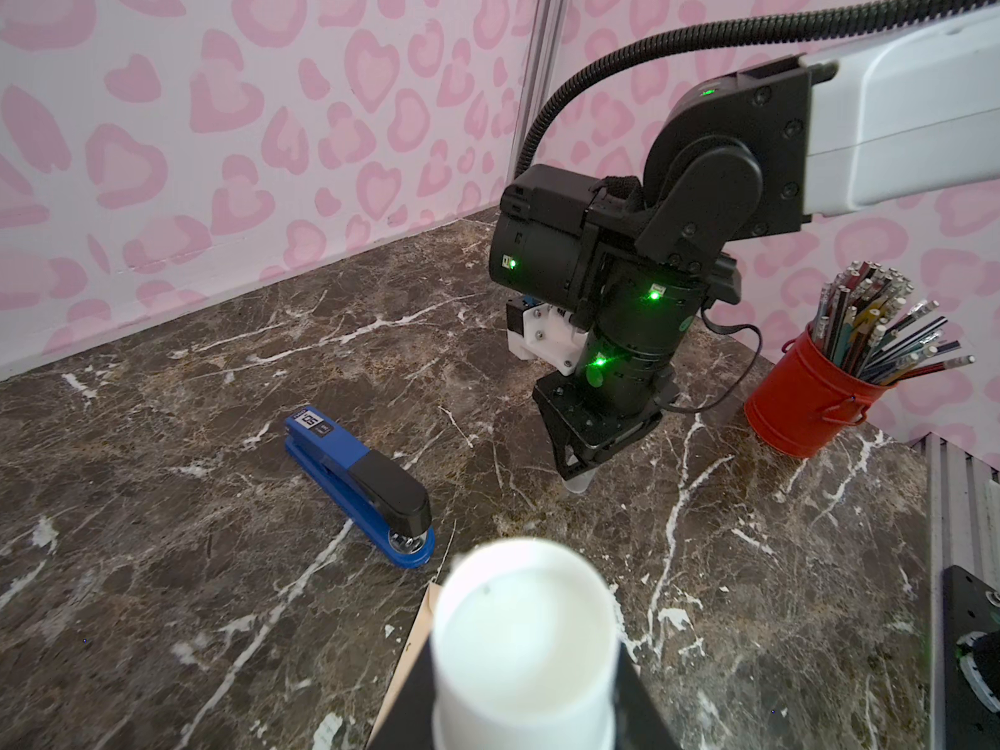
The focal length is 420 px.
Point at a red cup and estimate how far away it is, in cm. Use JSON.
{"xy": [809, 399], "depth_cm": 43.5}
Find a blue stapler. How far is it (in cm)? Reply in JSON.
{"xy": [366, 482], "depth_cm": 29.3}
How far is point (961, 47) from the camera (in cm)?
14.4
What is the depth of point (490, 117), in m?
0.67
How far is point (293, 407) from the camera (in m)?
0.39
